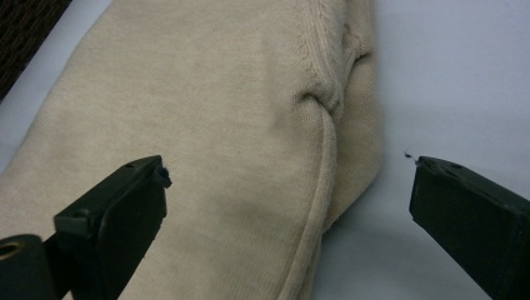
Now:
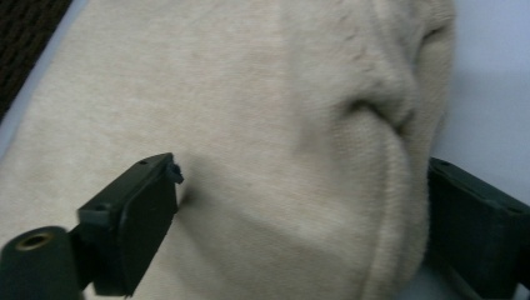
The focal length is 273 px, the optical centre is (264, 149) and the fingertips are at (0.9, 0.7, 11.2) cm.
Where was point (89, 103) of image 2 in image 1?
[109, 97]
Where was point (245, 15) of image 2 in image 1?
[237, 38]
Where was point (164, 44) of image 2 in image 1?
[172, 55]
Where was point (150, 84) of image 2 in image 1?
[161, 84]
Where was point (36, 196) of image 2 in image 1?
[61, 172]
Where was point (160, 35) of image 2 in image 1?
[168, 48]
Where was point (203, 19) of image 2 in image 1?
[204, 38]
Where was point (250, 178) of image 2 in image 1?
[239, 148]
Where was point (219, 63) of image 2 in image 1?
[216, 70]
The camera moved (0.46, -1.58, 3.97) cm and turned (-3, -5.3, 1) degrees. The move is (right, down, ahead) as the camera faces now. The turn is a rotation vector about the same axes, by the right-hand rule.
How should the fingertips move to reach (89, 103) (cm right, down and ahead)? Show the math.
Match in image 1: (109, 97)
Lens distortion: small
Without the rotation = (109, 97) rotated by (3, 5.3, -1) degrees = (138, 87)
Shift in x = 138 - 89 = 49 px
Pixels from centre = 138 - 264 = -126 px
Depth = (focal length * move right - pixels from centre * move ahead) / shift = (273 * 0.46 - (-126) * 3.97) / 49 = (125.58 - (-500.22)) / 49 = 625.8 / 49 = 12.8 cm
Right of the camera = (x - centre x) * depth / focal length = (89 - 264) * 12.8 / 273 = -8.2 cm
Down from the camera = (y - centre y) * depth / focal length = (103 - 149) * 12.8 / 273 = -2.2 cm
From the fingertips = (right, down, depth) - fingertips = (-8.2, -2.2, 12.8) - (0.9, 0.7, 11.2) = (-9.1, -2.9, 1.6) cm
Is that point where the fingertips would close? no
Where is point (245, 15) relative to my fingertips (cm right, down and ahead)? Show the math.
Match in image 1: (237, 38)
Lens distortion: small
Without the rotation = (237, 38) rotated by (3, 5.3, -1) degrees = (260, 22)
Shift in x = 260 - 245 = 15 px
Pixels from centre = 260 - 264 = -4 px
Depth = (focal length * move right - pixels from centre * move ahead) / shift = (273 * 0.46 - (-4) * 3.97) / 15 = (125.58 - (-15.88)) / 15 = 141.46 / 15 = 9.4 cm
Right of the camera = (x - centre x) * depth / focal length = (245 - 264) * 9.4 / 273 = -0.7 cm
Down from the camera = (y - centre y) * depth / focal length = (15 - 149) * 9.4 / 273 = -4.6 cm
From the fingertips = (right, down, depth) - fingertips = (-0.7, -4.6, 9.4) - (0.9, 0.7, 11.2) = (-1.6, -5.3, -1.8) cm
Is that point where the fingertips would close? no
